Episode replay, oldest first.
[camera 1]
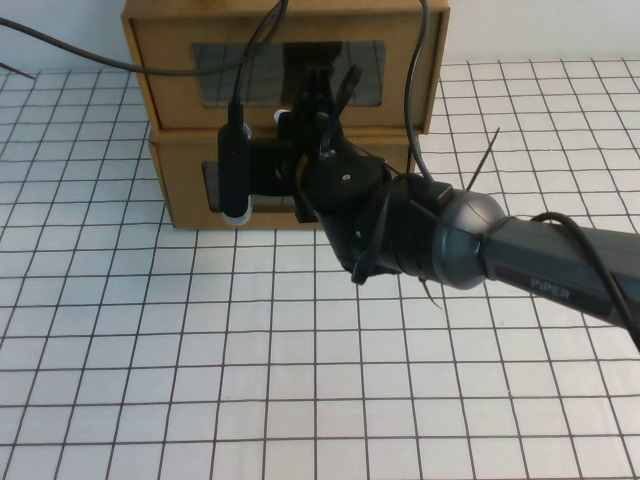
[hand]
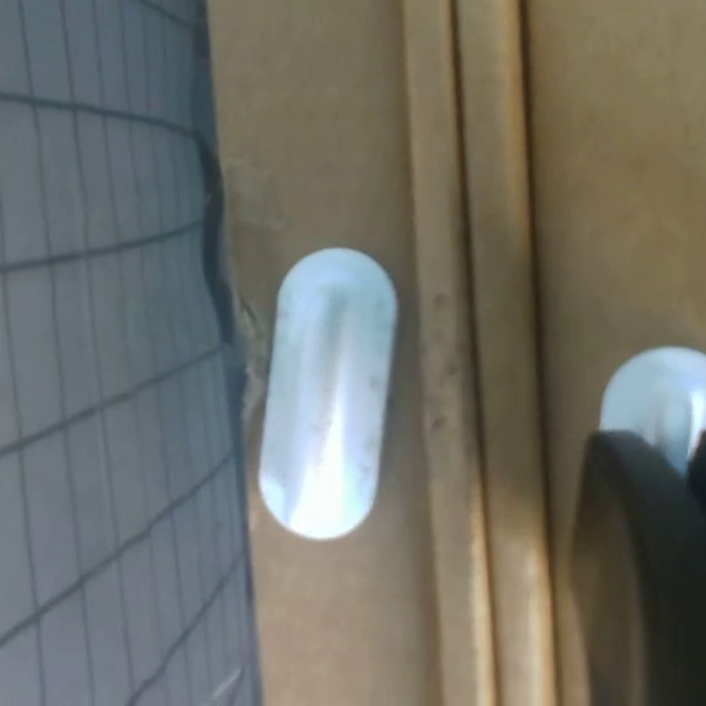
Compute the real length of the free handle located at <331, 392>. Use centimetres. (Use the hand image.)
4.0 centimeters
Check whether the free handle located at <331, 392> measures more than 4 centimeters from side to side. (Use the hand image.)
No
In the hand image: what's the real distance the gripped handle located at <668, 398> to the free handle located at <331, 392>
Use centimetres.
4.1 centimeters
